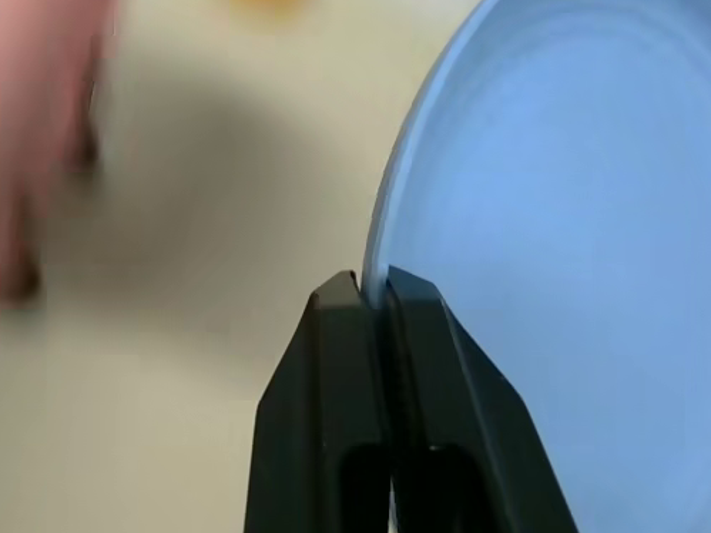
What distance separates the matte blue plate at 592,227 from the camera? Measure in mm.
Close to 144 mm.

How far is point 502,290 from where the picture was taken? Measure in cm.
Estimated at 13.0 cm.

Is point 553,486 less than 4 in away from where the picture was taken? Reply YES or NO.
YES

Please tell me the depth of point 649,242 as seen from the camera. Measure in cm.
About 15.6 cm.

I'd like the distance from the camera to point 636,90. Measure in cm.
Maybe 15.0 cm.

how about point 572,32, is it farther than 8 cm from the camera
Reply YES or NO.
YES

